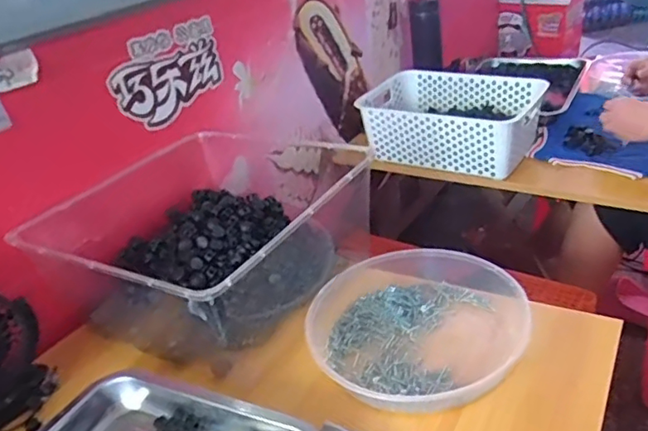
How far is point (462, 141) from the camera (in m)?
0.98
